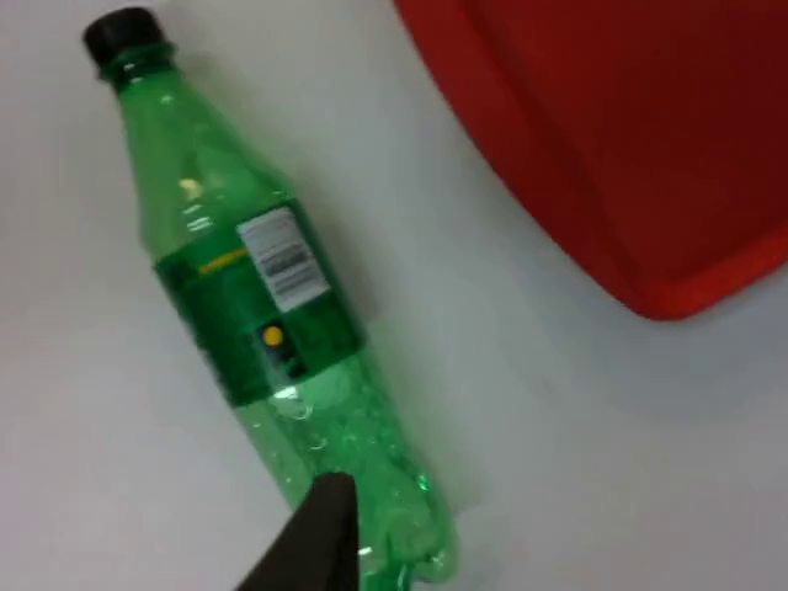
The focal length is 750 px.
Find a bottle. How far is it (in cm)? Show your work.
Pixel: (265, 320)
Edges: (195, 341), (330, 266)
Span in pixels = √((330 − 195)² + (341 − 266)²) = 154 px
True span ≈ 5.8 cm
Depth = focal length × true span ÷ span in pixels = 750 × 5.8 ÷ 154 = 28.2 cm
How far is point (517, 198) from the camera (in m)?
0.306
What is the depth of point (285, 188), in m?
0.285
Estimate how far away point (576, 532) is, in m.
0.337
